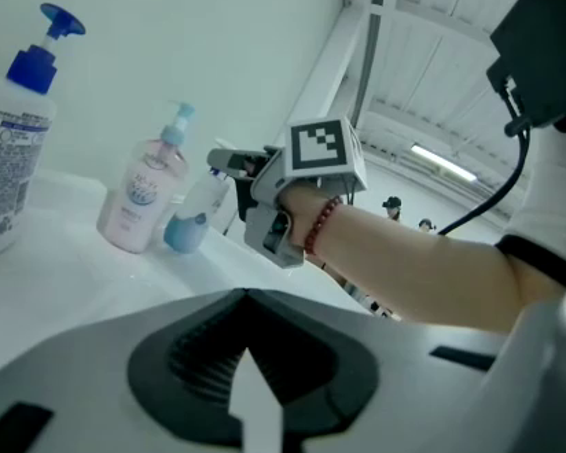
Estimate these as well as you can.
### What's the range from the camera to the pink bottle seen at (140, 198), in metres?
0.20

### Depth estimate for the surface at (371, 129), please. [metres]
3.34

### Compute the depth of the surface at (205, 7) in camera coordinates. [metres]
0.31

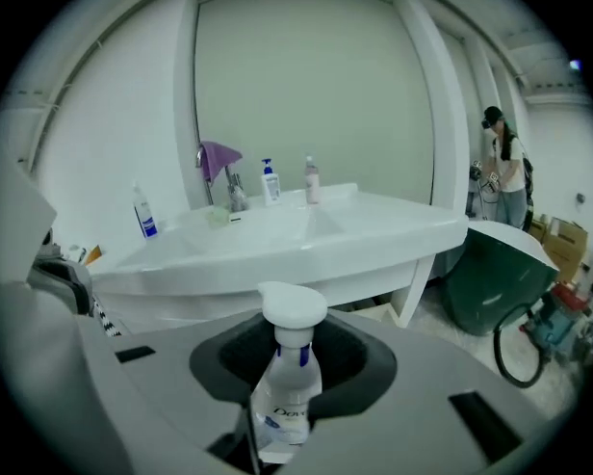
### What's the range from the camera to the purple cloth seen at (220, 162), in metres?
0.42

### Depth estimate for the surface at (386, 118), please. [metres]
0.64

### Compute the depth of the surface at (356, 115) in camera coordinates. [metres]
0.64

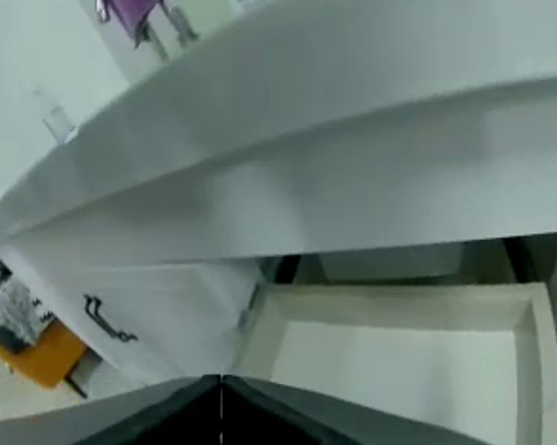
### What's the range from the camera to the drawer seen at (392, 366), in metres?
0.26

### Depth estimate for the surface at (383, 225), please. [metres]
0.17

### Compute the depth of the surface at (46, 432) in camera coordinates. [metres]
0.05

